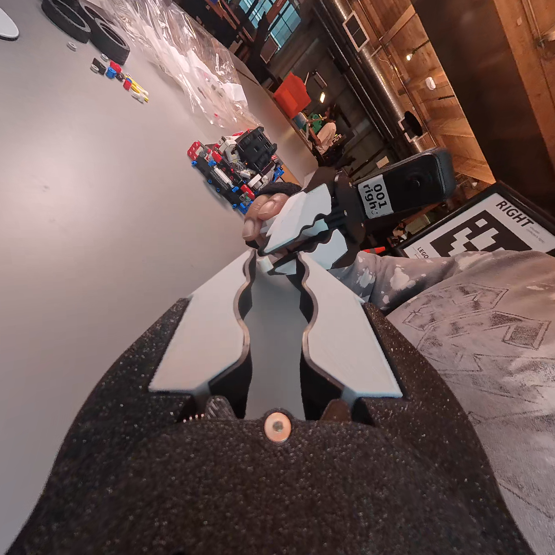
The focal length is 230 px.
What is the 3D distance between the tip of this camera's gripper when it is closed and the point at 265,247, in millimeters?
10

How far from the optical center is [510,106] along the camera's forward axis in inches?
122.78

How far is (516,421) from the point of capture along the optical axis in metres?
0.181

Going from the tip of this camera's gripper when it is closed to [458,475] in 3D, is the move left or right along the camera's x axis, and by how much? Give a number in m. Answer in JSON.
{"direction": "right", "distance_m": 0.037}

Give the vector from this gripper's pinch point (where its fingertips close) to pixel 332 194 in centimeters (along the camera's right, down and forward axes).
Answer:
(5.1, -6.2, 6.3)

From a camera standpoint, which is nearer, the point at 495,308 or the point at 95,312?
the point at 95,312

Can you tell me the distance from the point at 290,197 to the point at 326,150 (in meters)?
4.026

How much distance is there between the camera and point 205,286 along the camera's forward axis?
10.3 cm

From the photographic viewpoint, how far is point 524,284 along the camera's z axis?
28.4 cm

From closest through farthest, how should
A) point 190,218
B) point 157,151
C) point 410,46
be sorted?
1. point 190,218
2. point 157,151
3. point 410,46

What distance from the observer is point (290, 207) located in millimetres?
170

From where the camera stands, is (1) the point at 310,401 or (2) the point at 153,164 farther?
(2) the point at 153,164

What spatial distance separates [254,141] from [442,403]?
0.421m

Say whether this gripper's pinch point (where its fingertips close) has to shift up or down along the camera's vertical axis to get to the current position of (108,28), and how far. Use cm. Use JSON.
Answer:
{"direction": "up", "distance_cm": 33.0}

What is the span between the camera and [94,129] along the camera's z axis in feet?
0.753

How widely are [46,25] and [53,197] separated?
0.862 ft

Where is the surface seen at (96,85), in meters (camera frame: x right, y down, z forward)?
(-0.209, -0.223, 0.270)

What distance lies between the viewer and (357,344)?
0.250 ft

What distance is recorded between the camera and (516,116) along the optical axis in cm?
313.3

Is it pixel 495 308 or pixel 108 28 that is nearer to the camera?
pixel 495 308

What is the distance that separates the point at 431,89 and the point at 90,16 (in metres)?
6.498

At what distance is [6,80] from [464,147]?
6846mm

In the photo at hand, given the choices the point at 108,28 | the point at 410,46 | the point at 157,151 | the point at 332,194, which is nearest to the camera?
the point at 332,194

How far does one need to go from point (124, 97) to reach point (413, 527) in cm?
43.6

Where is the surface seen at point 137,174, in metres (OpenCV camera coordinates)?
(-0.145, -0.106, 0.241)

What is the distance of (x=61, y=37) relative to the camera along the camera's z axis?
26.8 cm

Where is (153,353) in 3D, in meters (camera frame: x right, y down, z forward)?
(-0.039, 0.024, 0.073)
